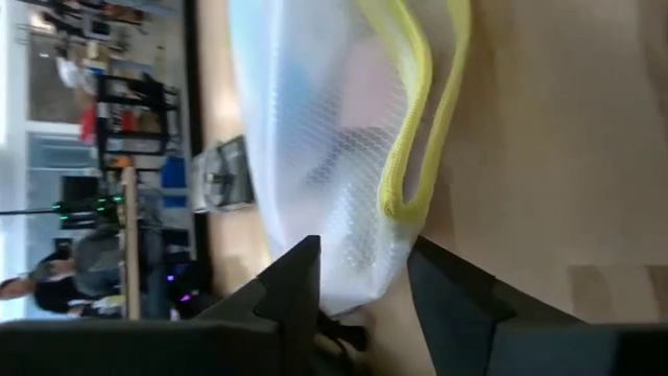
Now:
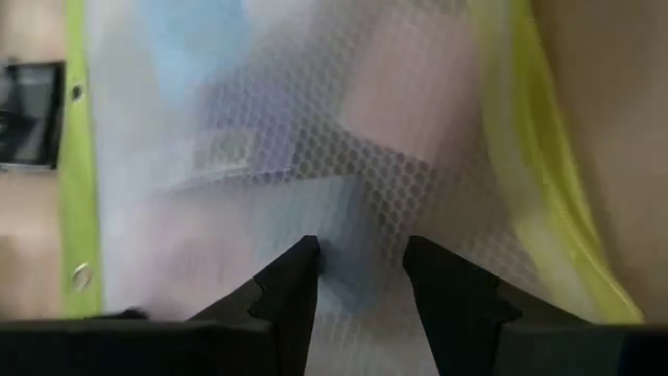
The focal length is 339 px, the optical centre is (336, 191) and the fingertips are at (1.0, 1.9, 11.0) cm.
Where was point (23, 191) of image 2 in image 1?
[237, 222]
